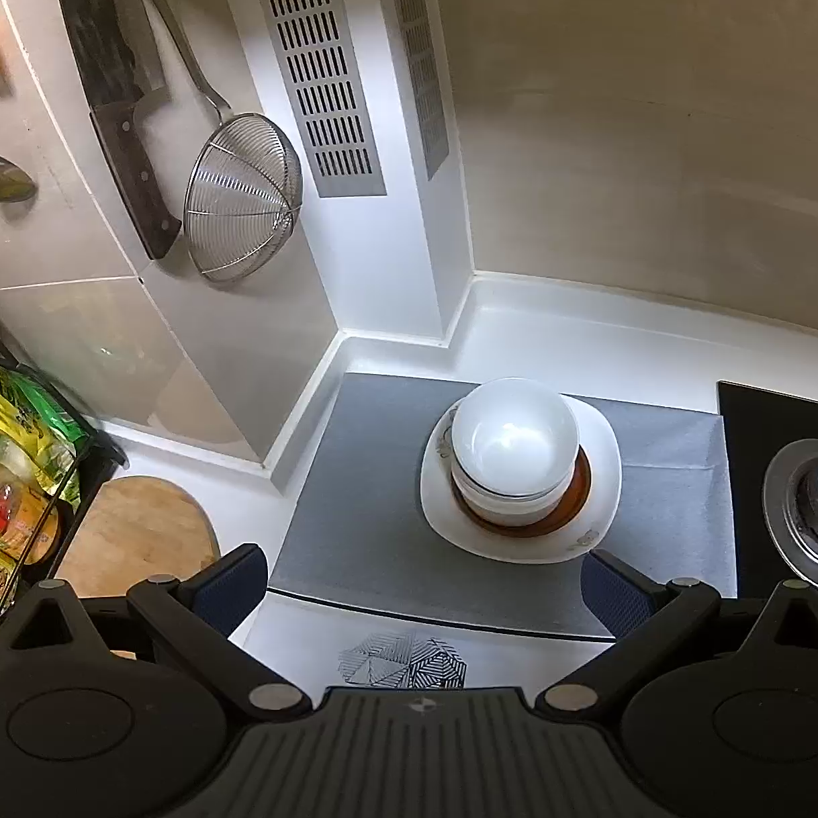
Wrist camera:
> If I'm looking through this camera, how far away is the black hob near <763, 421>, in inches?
Around 21.3 inches.
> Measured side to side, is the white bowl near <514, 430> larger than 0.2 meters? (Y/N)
N
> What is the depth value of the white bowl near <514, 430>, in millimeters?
The camera is 466 millimeters from the white bowl near <514, 430>.
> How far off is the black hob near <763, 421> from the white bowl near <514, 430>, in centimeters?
I get 36.0 centimeters.
